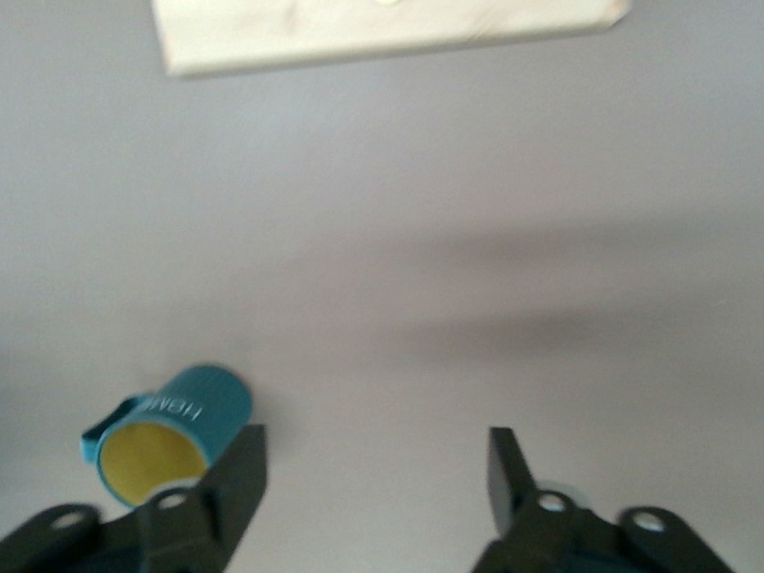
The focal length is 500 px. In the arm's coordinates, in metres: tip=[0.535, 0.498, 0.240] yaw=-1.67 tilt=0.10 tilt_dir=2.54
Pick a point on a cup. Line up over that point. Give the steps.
Cup: at (161, 438)
Spot straight below the gripper: (413, 275)
Error right in the picture: about -0.183 m
Error up in the picture: about -0.105 m
Picture right, in the arm's axes = (cos(yaw), sin(yaw)) = (cos(-1.67), sin(-1.67)) = (-0.099, -0.995)
Picture up, in the arm's axes = (-sin(yaw), cos(yaw)) = (0.995, -0.099)
Move = error right * picture right + error up * picture up = -0.183 * (-0.099, -0.995) + (-0.105) * (0.995, -0.099) = (-0.086, 0.192) m
Target = tip + move = (0.535, 0.498) + (-0.086, 0.192) = (0.449, 0.690) m
Distance to move = sqrt((-0.086)^2 + 0.192^2) = 0.210 m
Lined up already (within 0.02 m)? 0.210 >= 0.02, so no
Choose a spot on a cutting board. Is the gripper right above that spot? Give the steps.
Cutting board: at (229, 12)
Spot straight below the gripper: (413, 275)
Error right in the picture: about -0.135 m
Error up in the picture: about 0.203 m
Picture right, in the arm's axes = (cos(yaw), sin(yaw)) = (cos(-1.67), sin(-1.67)) = (-0.099, -0.995)
Picture up, in the arm's axes = (-sin(yaw), cos(yaw)) = (0.995, -0.099)
Move = error right * picture right + error up * picture up = -0.135 * (-0.099, -0.995) + 0.203 * (0.995, -0.099) = (0.215, 0.114) m
Target = tip + move = (0.535, 0.498) + (0.215, 0.114) = (0.750, 0.612) m
Distance to move = sqrt(0.215^2 + 0.114^2) = 0.243 m
Lined up (within 0.02 m)? 0.243 >= 0.02, so no
